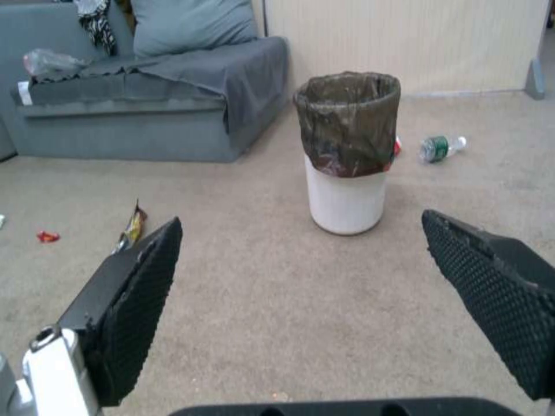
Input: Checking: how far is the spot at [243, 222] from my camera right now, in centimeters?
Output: That's 79.8 centimeters.
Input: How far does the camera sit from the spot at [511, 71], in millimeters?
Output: It's about 1344 millimeters away.
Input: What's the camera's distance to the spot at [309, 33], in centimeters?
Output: About 156.4 centimeters from the camera.
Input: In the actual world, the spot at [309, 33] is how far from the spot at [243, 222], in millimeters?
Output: The distance is about 1122 millimeters.
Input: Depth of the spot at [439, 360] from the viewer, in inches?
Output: 16.9 inches or so.
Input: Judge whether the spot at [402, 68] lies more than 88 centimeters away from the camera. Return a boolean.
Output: true
